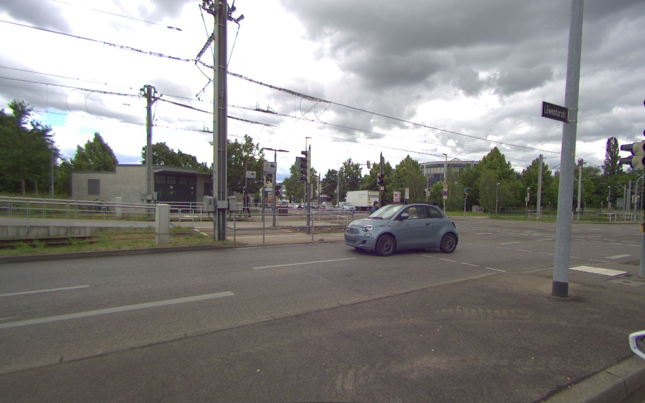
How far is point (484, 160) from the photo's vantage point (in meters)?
66.5

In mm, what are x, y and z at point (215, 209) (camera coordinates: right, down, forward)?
(-3677, 171, 11100)

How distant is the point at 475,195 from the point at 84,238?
218 feet

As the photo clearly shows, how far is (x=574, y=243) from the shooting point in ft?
41.5

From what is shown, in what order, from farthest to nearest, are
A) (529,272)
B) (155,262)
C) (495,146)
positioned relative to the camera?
(495,146) → (155,262) → (529,272)

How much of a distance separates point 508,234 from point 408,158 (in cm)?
4883

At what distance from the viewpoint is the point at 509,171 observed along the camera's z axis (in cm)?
6433

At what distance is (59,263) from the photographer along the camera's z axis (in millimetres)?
7220

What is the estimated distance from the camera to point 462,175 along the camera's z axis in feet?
221

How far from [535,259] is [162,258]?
9.62m

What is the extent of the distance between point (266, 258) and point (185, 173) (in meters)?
25.3

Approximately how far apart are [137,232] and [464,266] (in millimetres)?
12088

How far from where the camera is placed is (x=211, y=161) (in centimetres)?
1118

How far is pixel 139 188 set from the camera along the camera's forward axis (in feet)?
88.1

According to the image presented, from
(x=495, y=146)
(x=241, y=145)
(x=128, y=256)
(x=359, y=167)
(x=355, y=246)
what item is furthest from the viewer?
(x=359, y=167)

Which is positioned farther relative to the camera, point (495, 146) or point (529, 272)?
point (495, 146)

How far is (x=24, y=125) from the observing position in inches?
1161

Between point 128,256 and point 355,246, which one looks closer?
point 128,256

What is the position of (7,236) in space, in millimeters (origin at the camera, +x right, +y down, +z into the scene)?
(-11783, 1151, 12278)

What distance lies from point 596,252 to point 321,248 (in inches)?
339

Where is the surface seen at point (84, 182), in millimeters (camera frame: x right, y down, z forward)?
(-20781, -1784, 28534)

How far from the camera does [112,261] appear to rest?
7.62 metres
